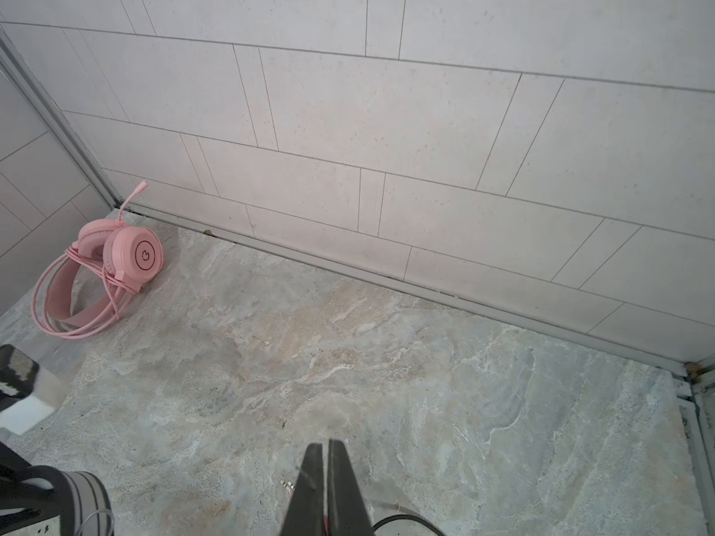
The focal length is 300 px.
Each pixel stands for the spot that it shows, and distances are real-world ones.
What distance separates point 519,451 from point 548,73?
417 millimetres

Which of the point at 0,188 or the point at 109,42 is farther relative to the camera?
the point at 0,188

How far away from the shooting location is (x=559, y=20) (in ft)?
0.964

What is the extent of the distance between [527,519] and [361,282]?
1.263ft

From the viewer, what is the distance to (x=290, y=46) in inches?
14.47

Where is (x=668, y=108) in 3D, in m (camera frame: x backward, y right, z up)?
(-0.316, 0.276, 0.133)

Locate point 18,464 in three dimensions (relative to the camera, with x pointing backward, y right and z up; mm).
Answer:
(-195, -262, -141)

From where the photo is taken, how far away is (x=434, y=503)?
376 millimetres

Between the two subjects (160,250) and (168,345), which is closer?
(168,345)

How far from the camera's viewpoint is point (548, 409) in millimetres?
452

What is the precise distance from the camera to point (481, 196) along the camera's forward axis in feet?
1.426

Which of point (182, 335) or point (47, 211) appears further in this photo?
point (47, 211)

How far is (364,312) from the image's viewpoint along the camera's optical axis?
533 millimetres

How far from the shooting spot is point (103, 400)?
42.1 cm

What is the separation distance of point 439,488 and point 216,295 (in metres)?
0.462

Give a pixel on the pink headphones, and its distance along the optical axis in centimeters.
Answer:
(120,264), 48.0 centimeters

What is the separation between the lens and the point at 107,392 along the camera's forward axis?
1.407ft

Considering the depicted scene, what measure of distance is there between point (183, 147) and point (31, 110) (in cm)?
32.4
